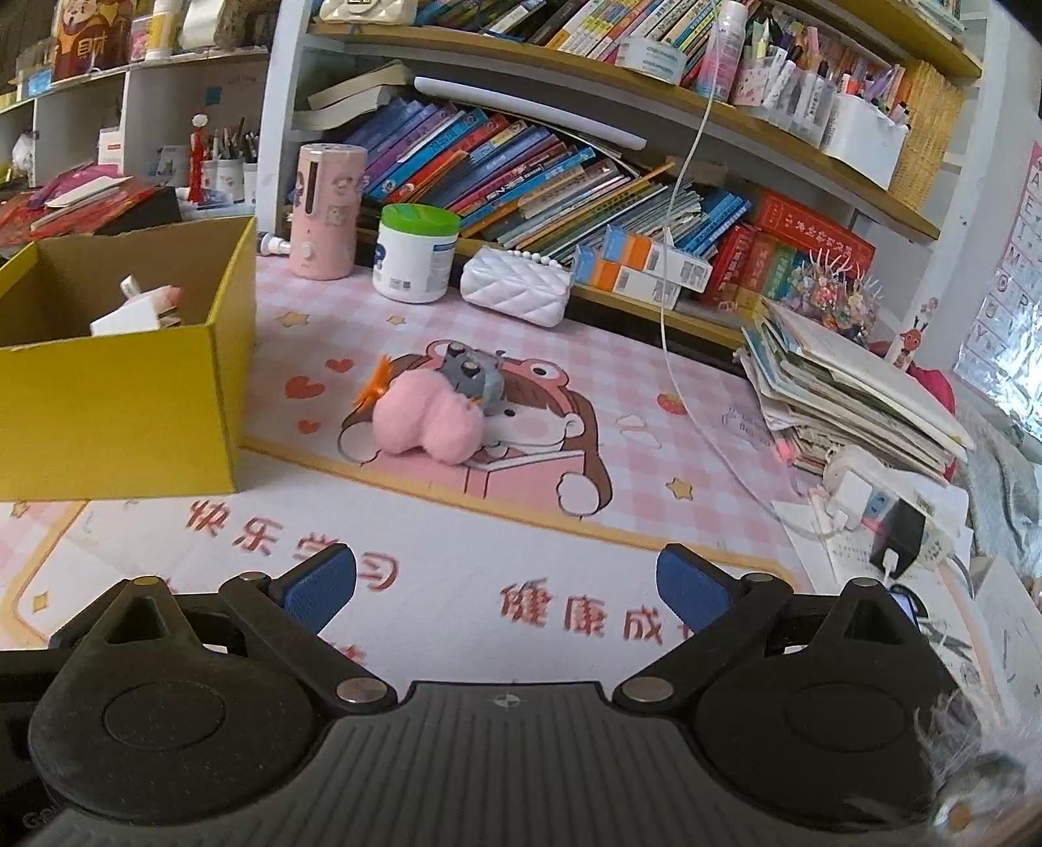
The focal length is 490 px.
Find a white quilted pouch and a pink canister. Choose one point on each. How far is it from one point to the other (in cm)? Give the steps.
White quilted pouch: at (518, 290), depth ≈ 52.5 cm
Pink canister: at (326, 209), depth ≈ 48.8 cm
Offset across the image ≈ 23.9 cm
Depth offset = 52.5 − 48.8 = 3.7 cm
Distance = √(offset across the image² + depth offset²) = √(23.9² + 3.7²) = 24.2 cm
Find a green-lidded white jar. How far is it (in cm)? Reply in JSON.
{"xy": [417, 251], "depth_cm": 49.4}
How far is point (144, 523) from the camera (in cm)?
23.3
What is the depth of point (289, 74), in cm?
45.5
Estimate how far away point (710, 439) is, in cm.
45.1
